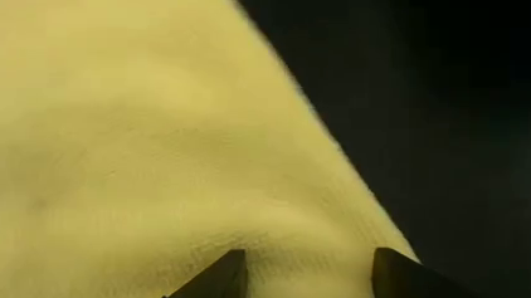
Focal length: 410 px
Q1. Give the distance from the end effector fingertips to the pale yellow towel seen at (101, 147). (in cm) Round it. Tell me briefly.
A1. 8 centimetres, roughly.

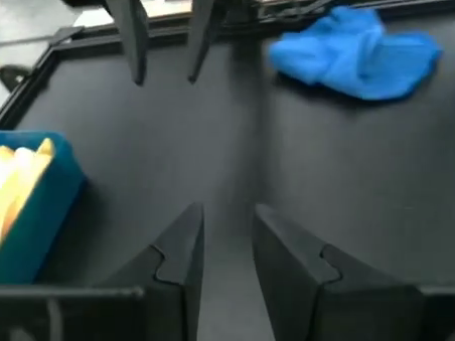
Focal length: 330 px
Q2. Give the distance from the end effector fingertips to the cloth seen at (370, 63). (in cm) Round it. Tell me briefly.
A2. 36 centimetres, roughly.

